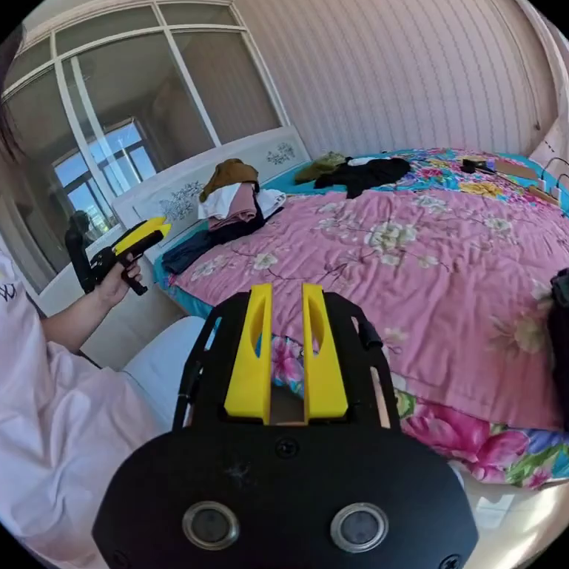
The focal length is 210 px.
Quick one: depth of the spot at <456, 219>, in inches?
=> 20.3 in.
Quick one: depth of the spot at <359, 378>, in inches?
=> 2.6 in.
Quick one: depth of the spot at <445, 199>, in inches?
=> 24.8 in.
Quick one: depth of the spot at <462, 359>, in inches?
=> 10.1 in.
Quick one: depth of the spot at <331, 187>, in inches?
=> 45.3 in.
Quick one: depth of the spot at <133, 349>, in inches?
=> 59.4 in.
